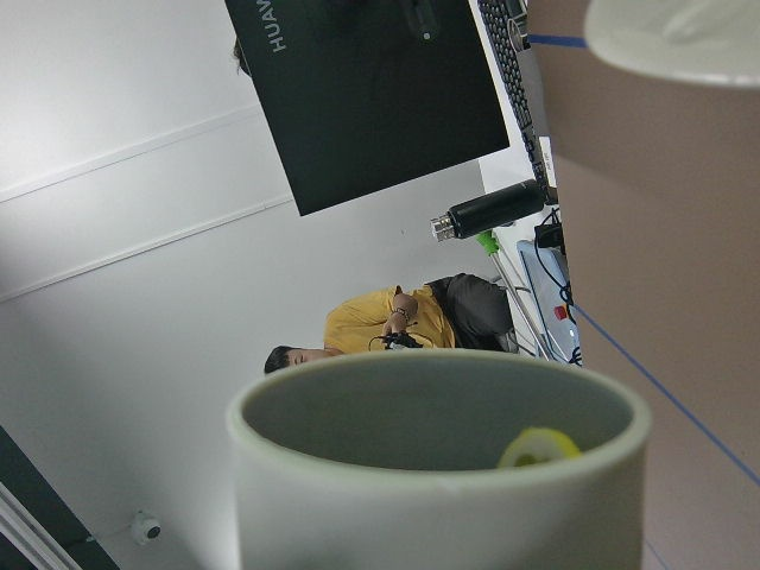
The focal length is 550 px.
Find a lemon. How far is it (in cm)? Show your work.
Pixel: (537, 444)
Edges: (505, 450), (571, 439)
Size in the image = sqrt((571 - 505)^2 + (450 - 439)^2) = 67 px
Physical size ≈ 1.8 cm
Depth = focal length * physical size / size in the image = 550 * 1.8 / 67 = 14.8 cm
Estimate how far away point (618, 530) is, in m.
0.110
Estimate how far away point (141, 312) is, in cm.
273.6
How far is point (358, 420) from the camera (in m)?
0.152
